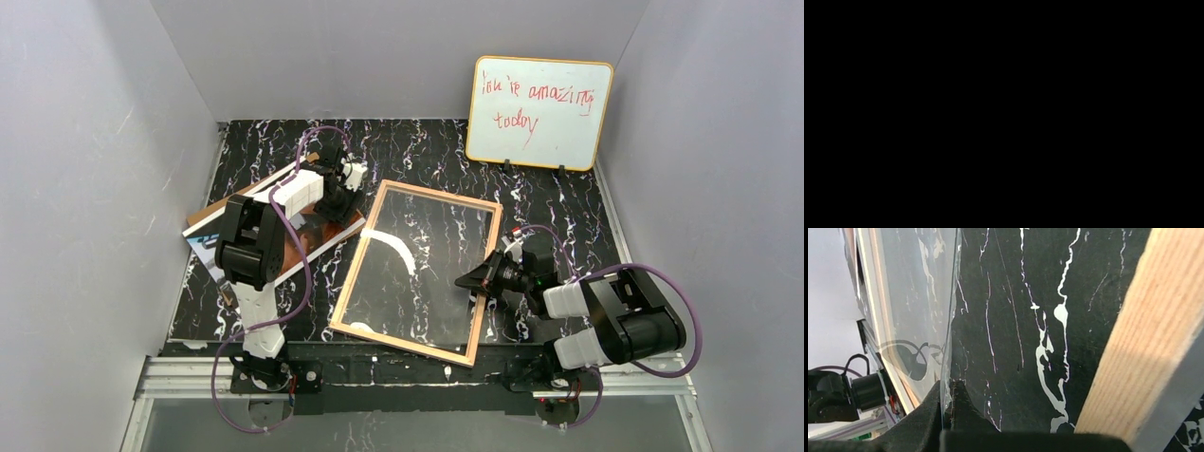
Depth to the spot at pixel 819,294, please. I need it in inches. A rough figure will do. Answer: 28
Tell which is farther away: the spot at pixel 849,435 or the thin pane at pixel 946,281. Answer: spot at pixel 849,435
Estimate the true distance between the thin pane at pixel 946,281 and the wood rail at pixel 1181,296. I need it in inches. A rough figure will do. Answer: 6
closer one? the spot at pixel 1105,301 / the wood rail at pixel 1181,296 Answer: wood rail at pixel 1181,296
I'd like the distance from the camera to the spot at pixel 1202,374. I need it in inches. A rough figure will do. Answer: 3
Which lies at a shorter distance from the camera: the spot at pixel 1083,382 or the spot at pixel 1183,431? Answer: spot at pixel 1183,431
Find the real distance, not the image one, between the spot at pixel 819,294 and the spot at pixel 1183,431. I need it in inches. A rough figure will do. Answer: 31
